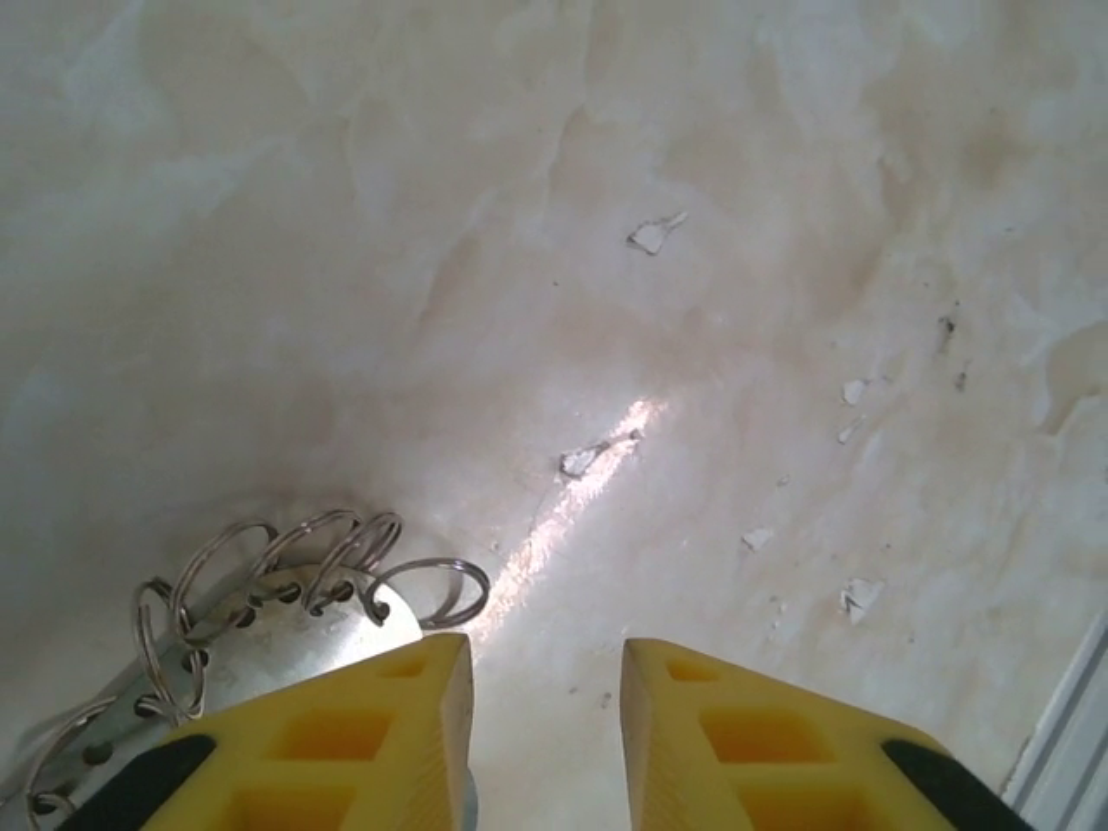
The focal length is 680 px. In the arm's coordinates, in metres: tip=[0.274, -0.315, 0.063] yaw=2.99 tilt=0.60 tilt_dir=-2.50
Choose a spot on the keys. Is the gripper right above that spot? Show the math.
Keys: pixel (321, 620)
Spot straight below the gripper: (444, 582)
Offset right in the picture ≈ -0.025 m
Offset up in the picture ≈ -0.005 m
Picture right, in the arm's axes = (cos(yaw), sin(yaw)) = (cos(2.99), sin(2.99)) = (-0.989, 0.151)
Picture up, in the arm's axes = (-sin(yaw), cos(yaw)) = (-0.151, -0.989)
Move = offset right × picture right + offset up × picture up = -0.025 × (-0.989, 0.151) + (-0.005) × (-0.151, -0.989) = (0.025, 0.001) m
Goal = tip + move = (0.274, -0.315) + (0.025, 0.001) = (0.299, -0.314) m
Distance to move = √(0.025² + 0.001²) = 0.025 m
Lined up (within 0.02 m)? 0.025 ≥ 0.02, so no
